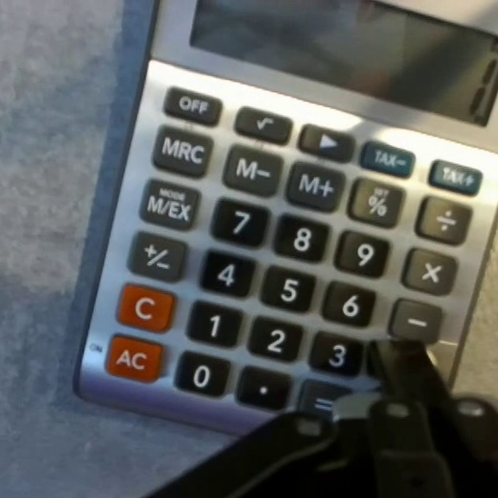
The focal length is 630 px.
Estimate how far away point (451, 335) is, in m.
0.177
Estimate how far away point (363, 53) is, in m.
0.167
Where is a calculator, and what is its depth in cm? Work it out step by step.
Location: (333, 110)
Endpoints: (127, 148), (490, 241)
Size in pixels = sqrt((490 - 127)**2 + (241 - 148)**2) = 375 px
Real size ~ 10.1 cm
Distance = focal length * real size / size in pixels = 630 * 10.1 / 375 = 17.0 cm
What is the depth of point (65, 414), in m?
0.184
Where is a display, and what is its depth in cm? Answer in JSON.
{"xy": [425, 63], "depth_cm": 16.8}
